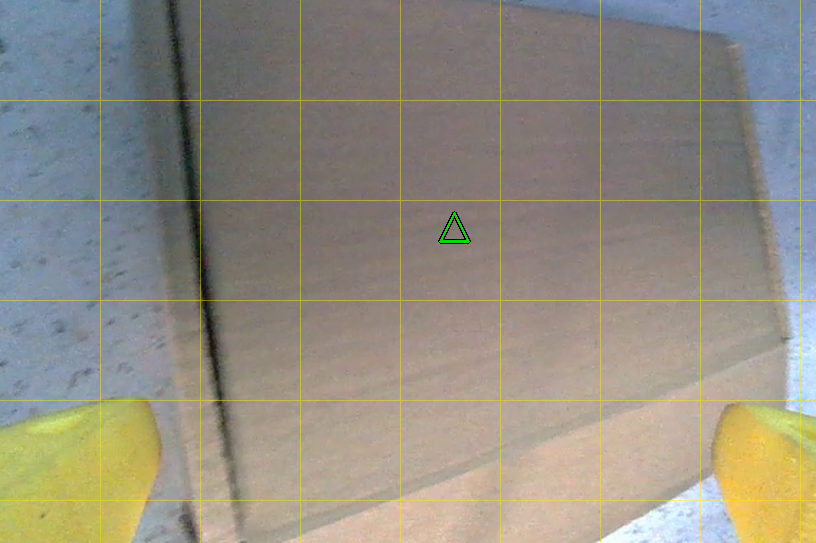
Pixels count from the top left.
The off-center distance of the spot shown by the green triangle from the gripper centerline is 7 mm right.
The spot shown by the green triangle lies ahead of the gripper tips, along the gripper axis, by 99 mm.
